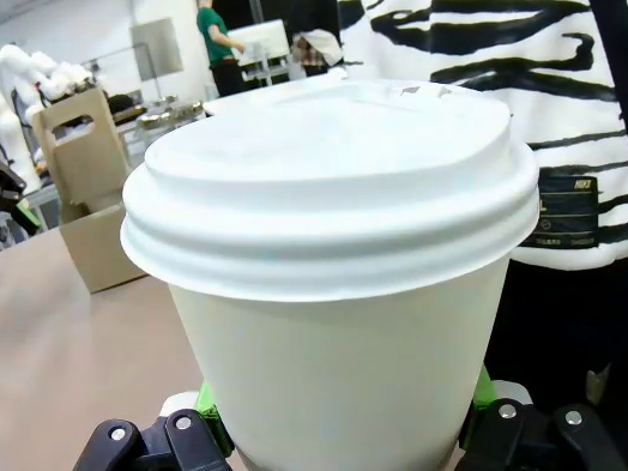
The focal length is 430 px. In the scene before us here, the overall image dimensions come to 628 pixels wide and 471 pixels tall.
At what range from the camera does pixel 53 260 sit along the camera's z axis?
60.2 cm

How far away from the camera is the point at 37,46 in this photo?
478.9cm

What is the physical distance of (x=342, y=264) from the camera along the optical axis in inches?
2.57

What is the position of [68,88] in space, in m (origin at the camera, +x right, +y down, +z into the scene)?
(-1.231, -0.741, 1.865)

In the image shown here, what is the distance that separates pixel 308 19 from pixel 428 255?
294.6 centimetres

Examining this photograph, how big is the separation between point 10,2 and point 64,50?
44.77 inches

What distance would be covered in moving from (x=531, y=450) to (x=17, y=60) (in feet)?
7.650

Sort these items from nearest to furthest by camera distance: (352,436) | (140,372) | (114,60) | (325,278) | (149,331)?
1. (325,278)
2. (352,436)
3. (140,372)
4. (149,331)
5. (114,60)

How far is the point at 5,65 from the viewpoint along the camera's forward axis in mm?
1590

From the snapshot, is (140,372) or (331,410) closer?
(331,410)

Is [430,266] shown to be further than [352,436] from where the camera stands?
No

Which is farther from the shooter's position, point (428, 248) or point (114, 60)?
point (114, 60)

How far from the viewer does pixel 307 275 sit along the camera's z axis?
0.216 ft

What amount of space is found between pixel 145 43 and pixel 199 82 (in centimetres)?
101.7

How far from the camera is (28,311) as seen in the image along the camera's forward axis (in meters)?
0.471

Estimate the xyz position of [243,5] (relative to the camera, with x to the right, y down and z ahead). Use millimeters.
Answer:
(-1067, -3474, 5912)

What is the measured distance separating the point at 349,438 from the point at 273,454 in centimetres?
2.3

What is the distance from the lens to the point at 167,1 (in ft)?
18.054

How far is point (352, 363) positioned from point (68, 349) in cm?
41.0

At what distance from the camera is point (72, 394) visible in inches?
12.64

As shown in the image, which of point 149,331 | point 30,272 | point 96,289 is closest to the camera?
point 149,331

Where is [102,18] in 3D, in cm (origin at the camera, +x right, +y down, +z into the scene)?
(-299.8, -306.8, 513.4)

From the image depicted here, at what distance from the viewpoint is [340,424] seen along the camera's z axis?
0.087 meters
